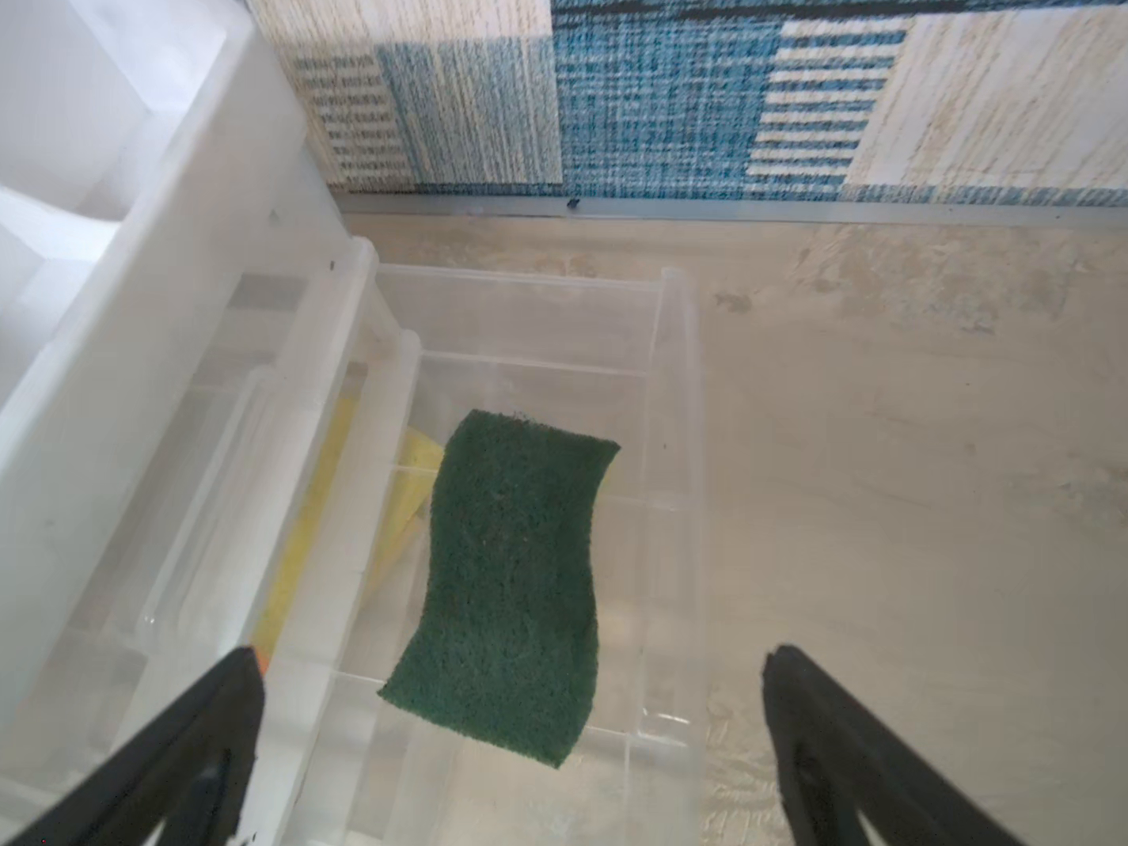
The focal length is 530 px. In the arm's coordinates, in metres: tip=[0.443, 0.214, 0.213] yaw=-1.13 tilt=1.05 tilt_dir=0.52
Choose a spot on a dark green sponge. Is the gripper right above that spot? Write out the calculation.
Dark green sponge: pixel (505, 586)
Going straight down, the gripper lands at: (561, 719)
Gap right in the image ≈ -0.019 m
Gap up in the image ≈ 0.040 m
Image right, in the arm's axes = (cos(yaw), sin(yaw)) = (cos(-1.13), sin(-1.13)) = (0.427, -0.904)
Image up, in the arm's axes = (-sin(yaw), cos(yaw)) = (0.904, 0.427)
Move = gap right * image right + gap up * image up = -0.019 * (0.427, -0.904) + 0.040 * (0.904, 0.427) = (0.028, 0.034) m
New position = tip + move = (0.443, 0.214) + (0.028, 0.034) = (0.471, 0.248) m
Length of the move = sqrt(0.028^2 + 0.034^2) = 0.044 m
Lined up (within 0.02 m)? 0.044 >= 0.02, so no
